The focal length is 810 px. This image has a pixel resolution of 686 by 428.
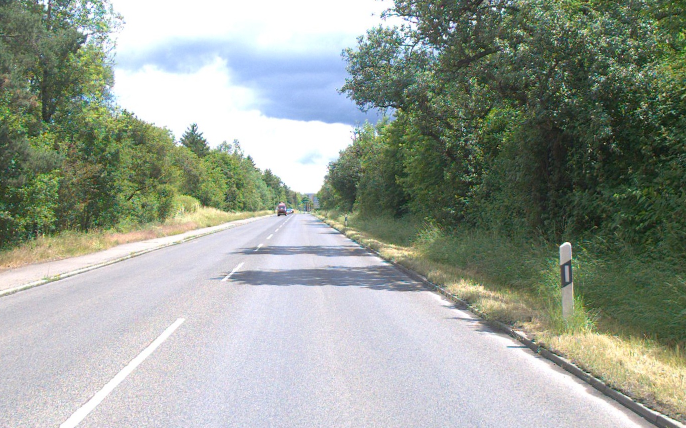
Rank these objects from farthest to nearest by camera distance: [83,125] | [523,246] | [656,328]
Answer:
[83,125], [523,246], [656,328]

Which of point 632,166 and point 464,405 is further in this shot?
point 632,166

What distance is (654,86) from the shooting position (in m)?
15.9

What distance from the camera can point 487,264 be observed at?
1971cm

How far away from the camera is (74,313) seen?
40.4 feet

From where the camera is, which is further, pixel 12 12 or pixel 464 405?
pixel 12 12

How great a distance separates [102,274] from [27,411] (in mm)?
15552

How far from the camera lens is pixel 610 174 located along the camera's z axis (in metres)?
18.2

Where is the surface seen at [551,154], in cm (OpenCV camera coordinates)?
(481, -132, 1879)

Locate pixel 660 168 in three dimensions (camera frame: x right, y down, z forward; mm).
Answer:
(6143, -841, 15822)

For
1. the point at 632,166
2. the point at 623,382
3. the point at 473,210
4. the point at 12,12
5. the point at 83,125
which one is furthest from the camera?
the point at 83,125

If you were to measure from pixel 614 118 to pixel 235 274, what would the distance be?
352 inches

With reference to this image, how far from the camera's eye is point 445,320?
11380 millimetres

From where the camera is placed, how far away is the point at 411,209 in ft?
162

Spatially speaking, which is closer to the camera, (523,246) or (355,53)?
(523,246)

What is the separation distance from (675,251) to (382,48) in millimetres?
19835

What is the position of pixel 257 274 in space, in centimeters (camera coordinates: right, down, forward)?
(-200, 136, 1894)

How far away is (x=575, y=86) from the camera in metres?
16.9

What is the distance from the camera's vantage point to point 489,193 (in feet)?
97.4

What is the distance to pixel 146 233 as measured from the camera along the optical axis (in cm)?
4204

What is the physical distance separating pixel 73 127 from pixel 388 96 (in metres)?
15.2

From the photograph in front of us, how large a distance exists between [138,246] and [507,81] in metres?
21.9

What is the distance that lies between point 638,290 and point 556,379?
503 centimetres
